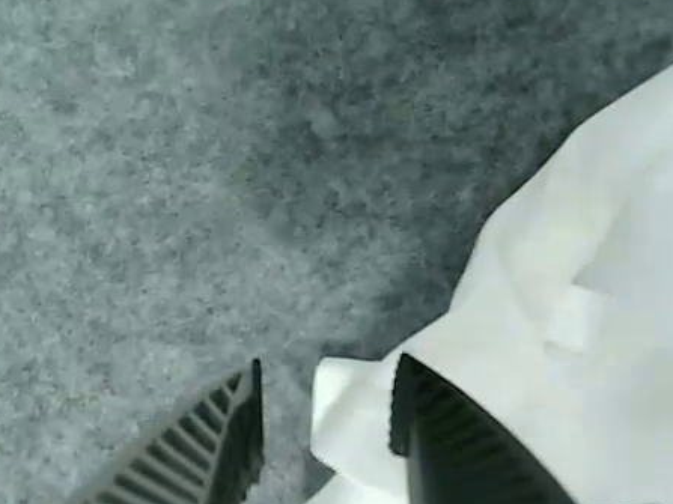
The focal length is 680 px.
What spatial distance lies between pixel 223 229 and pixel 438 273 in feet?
0.17

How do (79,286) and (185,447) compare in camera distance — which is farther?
(79,286)

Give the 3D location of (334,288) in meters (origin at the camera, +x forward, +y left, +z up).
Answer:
(0.161, 0.000, -0.009)

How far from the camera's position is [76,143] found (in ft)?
0.52

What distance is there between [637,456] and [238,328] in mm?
97

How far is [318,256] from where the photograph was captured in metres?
0.16

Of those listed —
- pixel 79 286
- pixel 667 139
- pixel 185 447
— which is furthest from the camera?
pixel 79 286

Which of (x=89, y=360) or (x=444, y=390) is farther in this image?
(x=89, y=360)

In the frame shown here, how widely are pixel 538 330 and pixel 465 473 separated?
2.39 inches

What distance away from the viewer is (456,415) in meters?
0.11

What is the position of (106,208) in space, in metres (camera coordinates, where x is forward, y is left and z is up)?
(0.159, 0.054, 0.010)

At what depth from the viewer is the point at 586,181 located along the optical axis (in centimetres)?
14.7

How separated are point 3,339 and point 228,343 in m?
0.06

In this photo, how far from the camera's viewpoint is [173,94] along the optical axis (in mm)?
154

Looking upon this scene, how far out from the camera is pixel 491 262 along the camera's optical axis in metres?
0.15

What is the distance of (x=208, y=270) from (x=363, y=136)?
0.05 metres

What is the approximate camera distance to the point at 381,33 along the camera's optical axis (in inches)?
5.85

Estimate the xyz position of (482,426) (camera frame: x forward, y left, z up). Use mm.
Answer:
(109, -23, -28)

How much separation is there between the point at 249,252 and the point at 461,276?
0.05 meters

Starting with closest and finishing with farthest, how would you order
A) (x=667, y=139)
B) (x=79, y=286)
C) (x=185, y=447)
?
(x=185, y=447)
(x=667, y=139)
(x=79, y=286)

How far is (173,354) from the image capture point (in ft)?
0.54

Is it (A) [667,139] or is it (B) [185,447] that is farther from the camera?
(A) [667,139]

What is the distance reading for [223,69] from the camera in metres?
0.15
